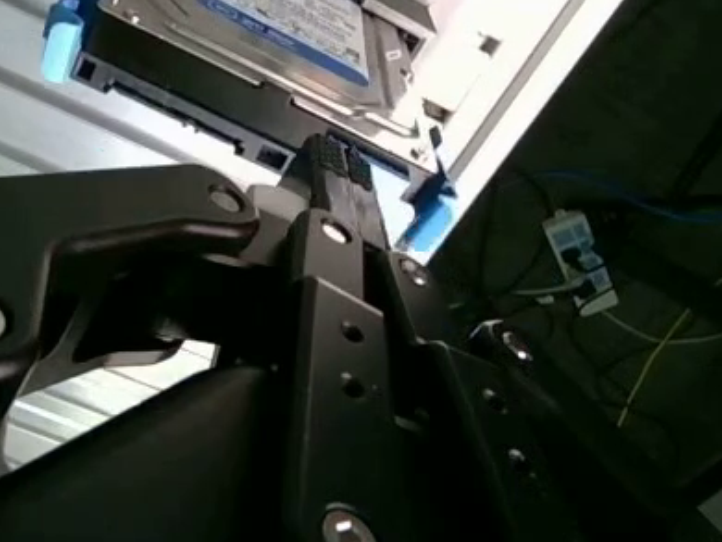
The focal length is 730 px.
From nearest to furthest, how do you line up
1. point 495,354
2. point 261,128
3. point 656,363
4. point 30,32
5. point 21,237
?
point 21,237
point 495,354
point 261,128
point 30,32
point 656,363

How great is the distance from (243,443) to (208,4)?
160 millimetres

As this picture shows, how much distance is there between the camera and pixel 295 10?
24.3 centimetres

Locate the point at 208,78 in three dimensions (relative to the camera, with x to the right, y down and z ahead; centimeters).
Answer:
(-4.0, -5.0, 18.5)

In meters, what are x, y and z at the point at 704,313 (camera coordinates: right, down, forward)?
(0.644, 0.078, 1.460)

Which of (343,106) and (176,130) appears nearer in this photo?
(343,106)

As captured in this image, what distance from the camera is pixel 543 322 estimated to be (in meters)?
1.511

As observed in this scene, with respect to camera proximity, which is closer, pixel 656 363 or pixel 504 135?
pixel 504 135

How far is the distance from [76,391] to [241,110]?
0.334 meters

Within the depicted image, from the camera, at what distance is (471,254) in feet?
4.645

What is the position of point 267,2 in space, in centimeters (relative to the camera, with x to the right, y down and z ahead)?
(-3.0, -8.8, 23.3)

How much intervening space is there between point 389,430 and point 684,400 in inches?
68.13

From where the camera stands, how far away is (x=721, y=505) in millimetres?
1811

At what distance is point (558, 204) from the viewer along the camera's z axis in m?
1.359

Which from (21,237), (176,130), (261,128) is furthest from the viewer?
(176,130)

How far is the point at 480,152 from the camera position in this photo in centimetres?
37.5

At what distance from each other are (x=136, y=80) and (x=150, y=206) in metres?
0.097

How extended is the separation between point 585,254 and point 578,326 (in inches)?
7.30

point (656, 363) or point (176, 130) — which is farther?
point (656, 363)

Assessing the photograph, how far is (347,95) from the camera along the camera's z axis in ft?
0.684

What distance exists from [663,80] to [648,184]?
19.0cm

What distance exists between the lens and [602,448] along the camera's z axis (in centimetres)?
10.9

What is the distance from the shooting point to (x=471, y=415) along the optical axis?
3.65 inches
